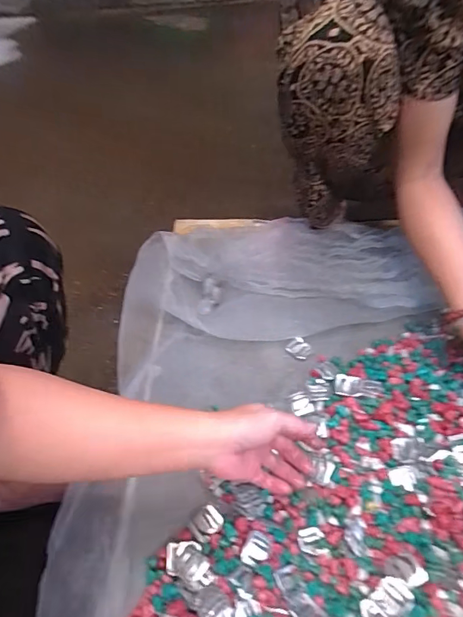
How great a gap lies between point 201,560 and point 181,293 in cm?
39.0

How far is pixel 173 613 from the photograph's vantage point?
429 millimetres

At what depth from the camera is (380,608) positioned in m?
0.42

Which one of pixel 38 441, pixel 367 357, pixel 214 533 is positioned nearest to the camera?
pixel 38 441

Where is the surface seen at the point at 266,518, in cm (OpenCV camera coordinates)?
(3.9, 24.0, 48.8)

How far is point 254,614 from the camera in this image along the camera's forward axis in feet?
1.34

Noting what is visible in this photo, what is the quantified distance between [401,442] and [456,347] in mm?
181

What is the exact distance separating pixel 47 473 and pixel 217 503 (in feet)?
0.76

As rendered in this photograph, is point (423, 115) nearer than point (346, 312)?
Yes

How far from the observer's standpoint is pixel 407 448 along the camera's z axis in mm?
519

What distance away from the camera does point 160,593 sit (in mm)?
452

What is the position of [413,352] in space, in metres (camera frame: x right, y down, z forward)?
(0.267, 0.064, 0.627)

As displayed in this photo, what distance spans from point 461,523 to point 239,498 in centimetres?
23.3

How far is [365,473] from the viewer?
516 millimetres

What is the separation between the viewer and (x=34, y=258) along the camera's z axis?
41.6cm

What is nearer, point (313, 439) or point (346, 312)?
point (313, 439)

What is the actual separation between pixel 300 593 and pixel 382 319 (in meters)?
0.39

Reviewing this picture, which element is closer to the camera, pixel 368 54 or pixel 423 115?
pixel 368 54

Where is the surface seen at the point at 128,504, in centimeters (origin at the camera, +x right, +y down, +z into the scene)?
(-12.7, 24.2, 52.6)

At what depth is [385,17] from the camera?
41.9 centimetres

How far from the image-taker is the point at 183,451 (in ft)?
1.22

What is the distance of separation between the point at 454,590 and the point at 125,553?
347 mm

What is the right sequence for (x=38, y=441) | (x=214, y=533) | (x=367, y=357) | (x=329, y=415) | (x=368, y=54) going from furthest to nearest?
(x=367, y=357) > (x=329, y=415) > (x=214, y=533) > (x=368, y=54) > (x=38, y=441)
